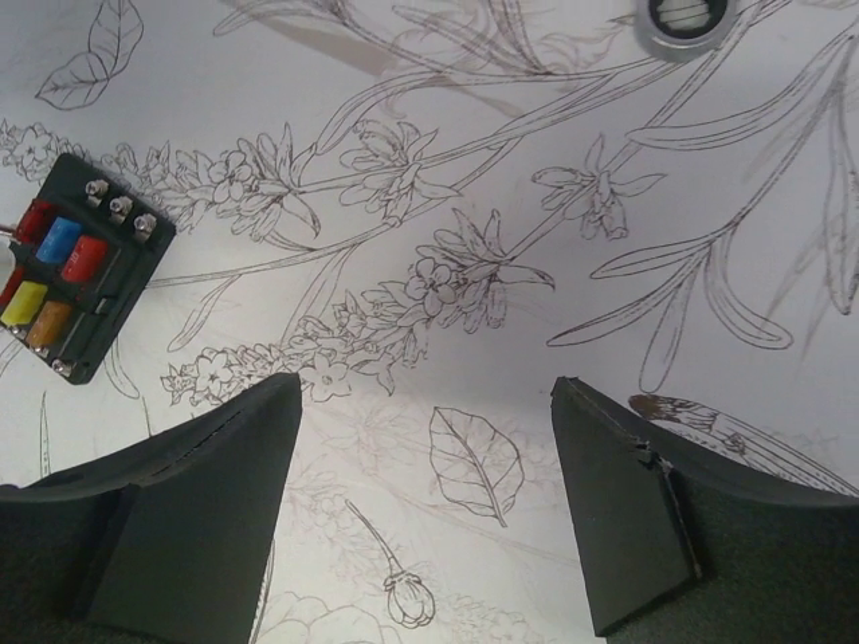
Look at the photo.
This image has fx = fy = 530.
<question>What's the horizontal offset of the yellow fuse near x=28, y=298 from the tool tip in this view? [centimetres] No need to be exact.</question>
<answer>left 16</answer>
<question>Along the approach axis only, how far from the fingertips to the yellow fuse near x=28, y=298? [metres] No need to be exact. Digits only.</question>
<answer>0.06</answer>
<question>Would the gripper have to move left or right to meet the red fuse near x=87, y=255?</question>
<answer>left</answer>
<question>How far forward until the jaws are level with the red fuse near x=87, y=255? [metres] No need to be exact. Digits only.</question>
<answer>0.07</answer>
